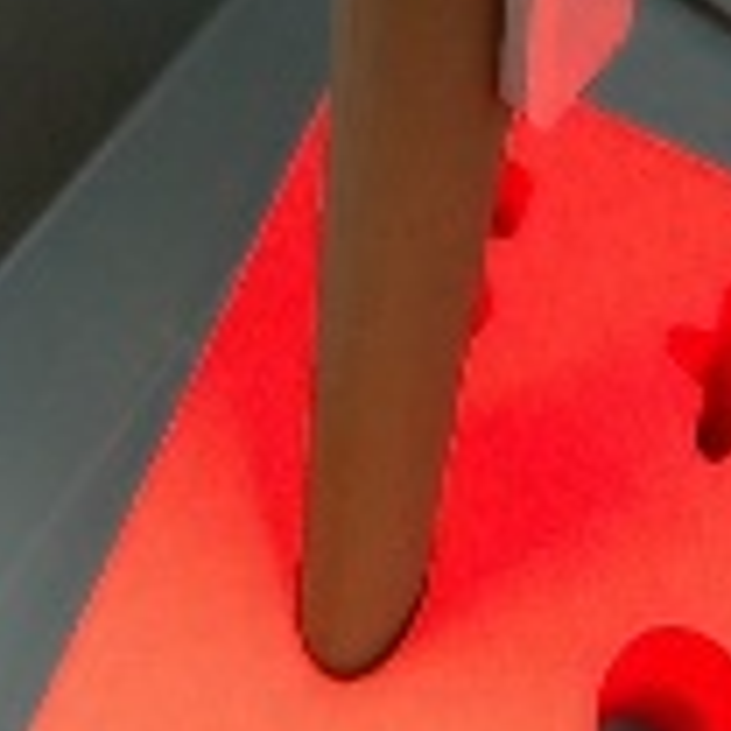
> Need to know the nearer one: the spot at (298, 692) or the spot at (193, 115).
The spot at (298, 692)
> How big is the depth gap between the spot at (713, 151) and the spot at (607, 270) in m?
0.075 m
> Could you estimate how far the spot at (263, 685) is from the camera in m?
0.222 m
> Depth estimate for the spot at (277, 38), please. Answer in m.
0.344 m
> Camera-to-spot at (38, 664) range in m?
0.273 m
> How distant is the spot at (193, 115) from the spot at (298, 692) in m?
0.158 m
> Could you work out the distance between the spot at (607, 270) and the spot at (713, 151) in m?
0.097 m
